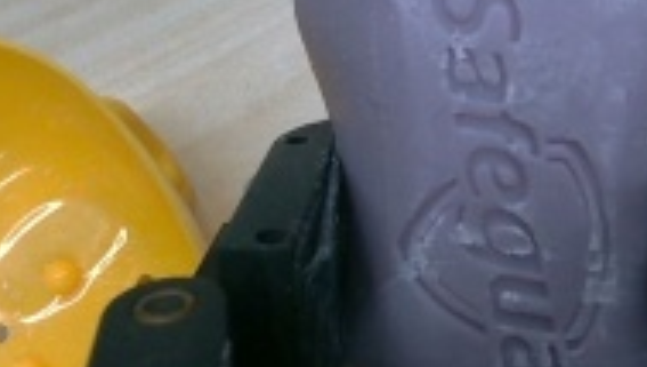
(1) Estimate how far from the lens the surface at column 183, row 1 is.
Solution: around 7.6 inches
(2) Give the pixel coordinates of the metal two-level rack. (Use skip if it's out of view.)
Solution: skip
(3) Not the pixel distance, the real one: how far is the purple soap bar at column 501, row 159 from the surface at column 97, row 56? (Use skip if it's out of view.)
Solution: around 5.6 inches
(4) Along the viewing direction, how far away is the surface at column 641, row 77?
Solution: around 3.0 inches
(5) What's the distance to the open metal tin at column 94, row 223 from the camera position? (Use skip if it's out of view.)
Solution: skip
